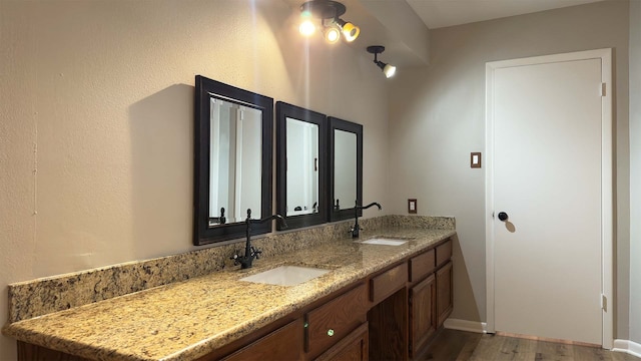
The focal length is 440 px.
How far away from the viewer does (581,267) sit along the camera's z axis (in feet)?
10.4

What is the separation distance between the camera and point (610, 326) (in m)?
3.08

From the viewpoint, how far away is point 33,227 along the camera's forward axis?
1228mm

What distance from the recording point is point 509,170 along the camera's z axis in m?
3.40

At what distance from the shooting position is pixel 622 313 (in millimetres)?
3062

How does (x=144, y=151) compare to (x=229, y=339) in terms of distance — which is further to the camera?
(x=144, y=151)

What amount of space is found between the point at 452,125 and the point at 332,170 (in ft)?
4.26

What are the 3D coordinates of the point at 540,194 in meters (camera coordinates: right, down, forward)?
(1.66, 0.10, 3.30)

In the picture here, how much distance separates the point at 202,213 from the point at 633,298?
298 centimetres

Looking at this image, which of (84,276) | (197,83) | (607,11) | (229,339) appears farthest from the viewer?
(607,11)

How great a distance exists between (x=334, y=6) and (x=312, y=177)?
3.21ft

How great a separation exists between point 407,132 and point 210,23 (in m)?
2.27

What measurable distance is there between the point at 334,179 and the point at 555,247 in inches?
69.8

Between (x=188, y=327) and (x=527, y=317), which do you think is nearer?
(x=188, y=327)

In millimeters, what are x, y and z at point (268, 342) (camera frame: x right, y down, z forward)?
(-154, 484, 1308)

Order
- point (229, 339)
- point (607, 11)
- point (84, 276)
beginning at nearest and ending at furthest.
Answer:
point (229, 339)
point (84, 276)
point (607, 11)

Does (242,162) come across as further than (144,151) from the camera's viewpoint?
Yes

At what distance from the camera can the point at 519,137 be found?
3373mm

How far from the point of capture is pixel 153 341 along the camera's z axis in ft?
3.38

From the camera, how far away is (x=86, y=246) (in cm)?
136

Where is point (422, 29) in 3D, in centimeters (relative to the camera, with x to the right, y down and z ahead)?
(81, -121, 350)

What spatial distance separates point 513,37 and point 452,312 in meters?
2.23

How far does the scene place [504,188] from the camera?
3.41 metres
